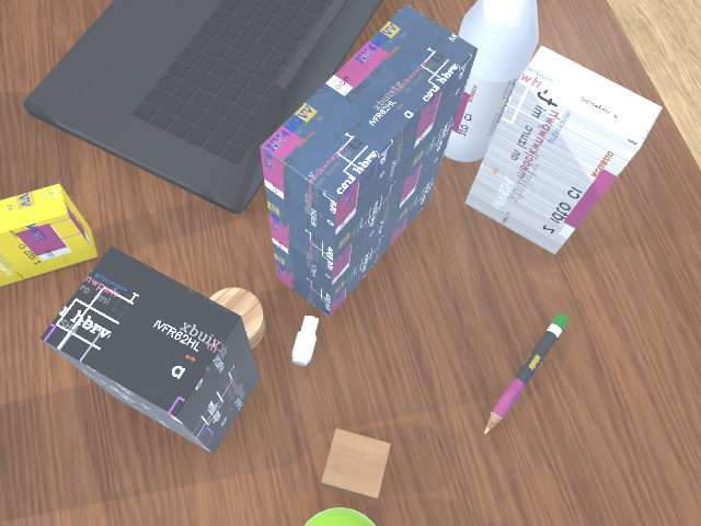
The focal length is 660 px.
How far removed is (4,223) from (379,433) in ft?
1.06

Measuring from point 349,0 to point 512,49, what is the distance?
13.6 cm

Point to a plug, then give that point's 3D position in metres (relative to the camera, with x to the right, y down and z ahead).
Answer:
[305, 341], at (-0.036, 0.063, 0.531)

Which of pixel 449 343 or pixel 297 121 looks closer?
pixel 297 121

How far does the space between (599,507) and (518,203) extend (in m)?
0.25

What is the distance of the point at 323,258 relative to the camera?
45.5cm

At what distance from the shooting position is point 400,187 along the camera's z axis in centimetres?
47.9

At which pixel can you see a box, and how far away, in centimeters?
(158, 347), 38.1 centimeters

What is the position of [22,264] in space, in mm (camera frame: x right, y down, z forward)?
(-263, 1, 533)

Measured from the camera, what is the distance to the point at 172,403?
0.37 meters

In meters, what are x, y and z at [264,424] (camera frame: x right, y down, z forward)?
(-0.067, 0.126, 0.517)

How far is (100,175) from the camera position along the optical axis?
0.60 meters

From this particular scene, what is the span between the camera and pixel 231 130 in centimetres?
60.9

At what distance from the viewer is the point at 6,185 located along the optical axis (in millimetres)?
589

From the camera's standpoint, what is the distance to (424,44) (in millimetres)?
420

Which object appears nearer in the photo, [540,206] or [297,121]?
[297,121]

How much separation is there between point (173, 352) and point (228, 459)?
0.16 meters

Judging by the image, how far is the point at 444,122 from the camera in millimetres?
467

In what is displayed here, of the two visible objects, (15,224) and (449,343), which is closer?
(15,224)
